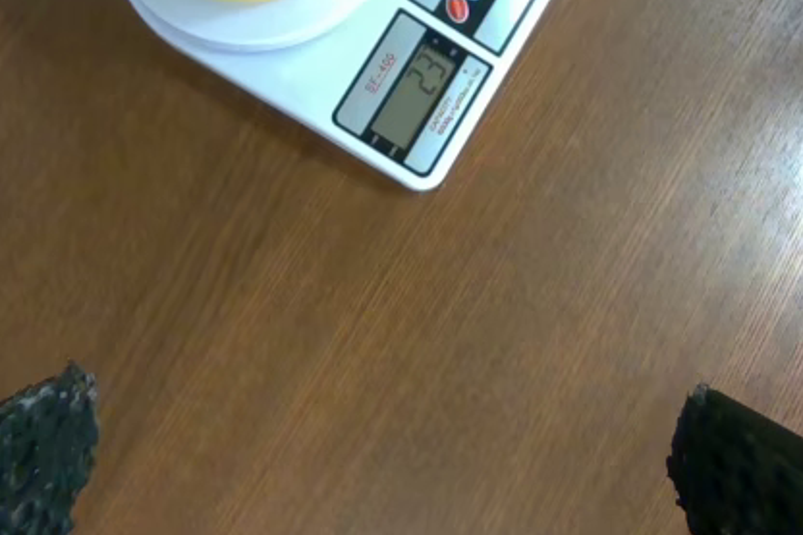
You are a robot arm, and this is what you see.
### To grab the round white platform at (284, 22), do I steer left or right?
Looks like left.

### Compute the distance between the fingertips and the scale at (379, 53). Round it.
Something like 24 centimetres.

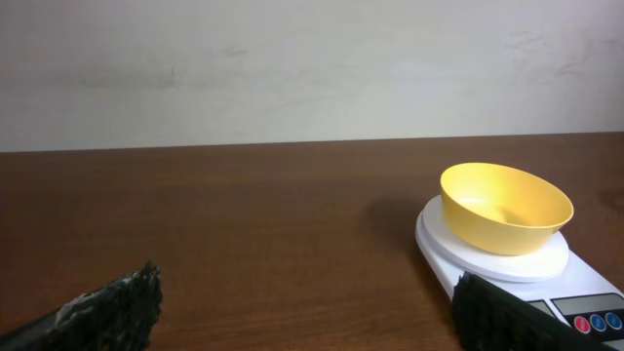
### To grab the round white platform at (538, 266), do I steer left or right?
Looks like right.

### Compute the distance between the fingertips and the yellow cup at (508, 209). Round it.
Something like 35 centimetres.

